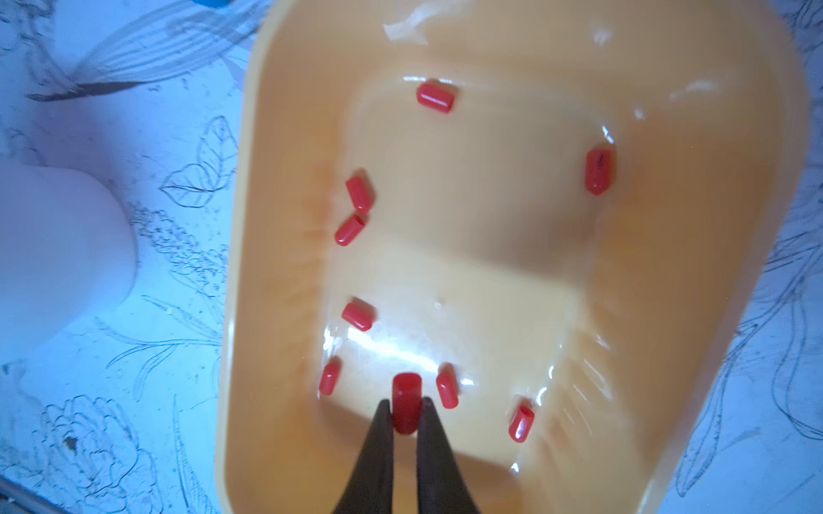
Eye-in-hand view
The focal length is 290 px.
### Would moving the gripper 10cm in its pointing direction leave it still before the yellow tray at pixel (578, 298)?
No.

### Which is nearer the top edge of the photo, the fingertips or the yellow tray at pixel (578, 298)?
The yellow tray at pixel (578, 298) is nearer the top of the photo than the fingertips.

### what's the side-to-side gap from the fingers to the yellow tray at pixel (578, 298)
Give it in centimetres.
The off-center distance of the yellow tray at pixel (578, 298) from the gripper centerline is 8.9cm to the right.

